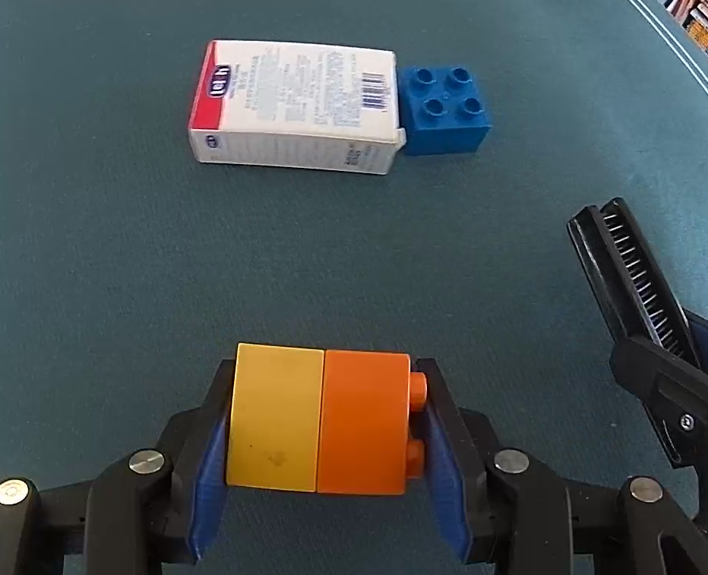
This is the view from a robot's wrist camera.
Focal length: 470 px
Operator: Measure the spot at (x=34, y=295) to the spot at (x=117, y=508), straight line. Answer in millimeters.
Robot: 123
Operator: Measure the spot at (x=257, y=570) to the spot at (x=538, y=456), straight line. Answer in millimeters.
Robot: 105
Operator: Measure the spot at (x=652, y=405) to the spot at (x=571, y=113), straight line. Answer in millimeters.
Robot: 153
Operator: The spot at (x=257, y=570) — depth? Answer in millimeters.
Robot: 131
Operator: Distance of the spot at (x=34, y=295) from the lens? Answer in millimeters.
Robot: 147
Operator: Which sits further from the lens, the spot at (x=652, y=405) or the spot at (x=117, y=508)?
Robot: spot at (x=652, y=405)
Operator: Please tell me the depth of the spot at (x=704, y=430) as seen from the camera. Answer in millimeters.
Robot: 103
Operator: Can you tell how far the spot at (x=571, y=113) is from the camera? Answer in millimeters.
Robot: 209
